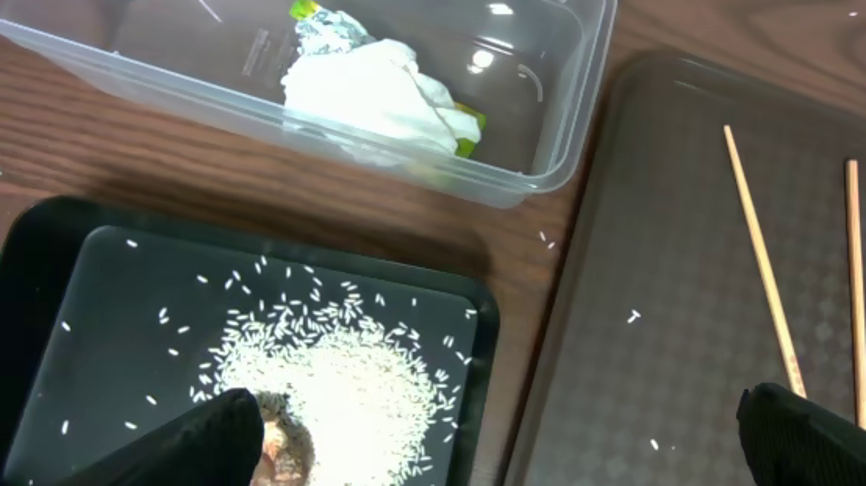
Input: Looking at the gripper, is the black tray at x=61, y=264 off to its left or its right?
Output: Left
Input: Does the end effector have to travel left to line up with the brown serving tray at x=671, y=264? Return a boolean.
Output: False
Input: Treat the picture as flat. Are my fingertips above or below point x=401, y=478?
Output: Above
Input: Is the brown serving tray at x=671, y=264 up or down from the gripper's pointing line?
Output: Down
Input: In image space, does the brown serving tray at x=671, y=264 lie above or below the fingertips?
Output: Above
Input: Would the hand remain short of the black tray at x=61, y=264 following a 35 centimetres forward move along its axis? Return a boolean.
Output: False
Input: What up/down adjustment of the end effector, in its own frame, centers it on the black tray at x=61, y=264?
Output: Down: 7.8 centimetres
